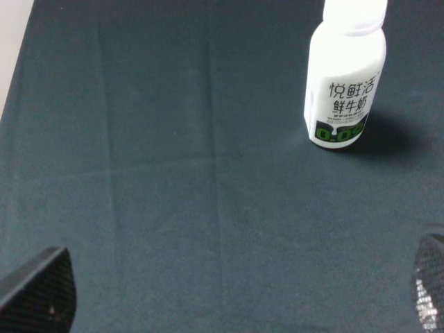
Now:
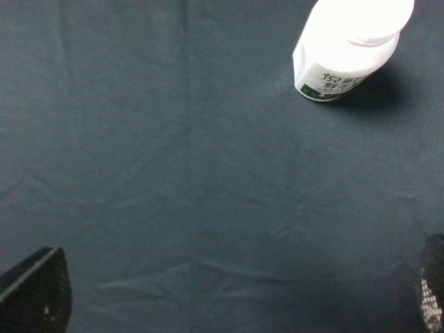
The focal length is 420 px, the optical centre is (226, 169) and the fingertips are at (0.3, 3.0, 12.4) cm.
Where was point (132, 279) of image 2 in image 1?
out of view
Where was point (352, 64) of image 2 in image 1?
[351, 65]
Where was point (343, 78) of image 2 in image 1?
[346, 84]
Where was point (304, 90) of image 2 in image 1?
[317, 133]
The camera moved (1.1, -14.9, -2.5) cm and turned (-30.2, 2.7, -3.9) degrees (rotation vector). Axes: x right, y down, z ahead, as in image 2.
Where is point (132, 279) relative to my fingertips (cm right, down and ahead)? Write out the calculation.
Same point in image 1: out of view, so can't triangulate
Estimated depth ≈ 36.0 cm
Right of the camera = (x - centre x) · depth / focal length = (132 - 226) · 36.0 / 420 = -8.1 cm
Down from the camera = (y - centre y) · depth / focal length = (279 - 169) · 36.0 / 420 = 9.4 cm
Offset = (right, down, depth) - fingertips = (-8.1, 9.4, 36.0) - (0.3, 3.0, 12.4) = (-8.4, 6.4, 23.6) cm
Between the fingers? no
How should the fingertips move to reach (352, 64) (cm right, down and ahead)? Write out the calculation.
Same point in image 1: (351, 65)
Lens distortion: small
Corrected for the turn = (351, 65) rotated by (30.2, -2.7, 3.9) degrees = (386, -220)
Disparity in y = -220 - 64 = -284 px
Pixels from centre = -220 - 169 = -389 px
Depth = (focal length · move down - pixels from centre · move ahead) / disparity = (420 · (-14.9) - (-389) · (-2.5)) / (-284) = (-6258 - 972.5) / (-284) = -7230.5 / (-284) = 25.5 cm
Right of the camera = (x - centre x) · depth / focal length = (352 - 226) · 25.5 / 420 = 7.7 cm
Down from the camera = (y - centre y) · depth / focal length = (64 - 169) · 25.5 / 420 = -6.4 cm
Offset = (right, down, depth) - fingertips = (7.7, -6.4, 25.5) - (0.3, 3.0, 12.4) = (7.4, -9.4, 13.1) cm
Between the fingers? no
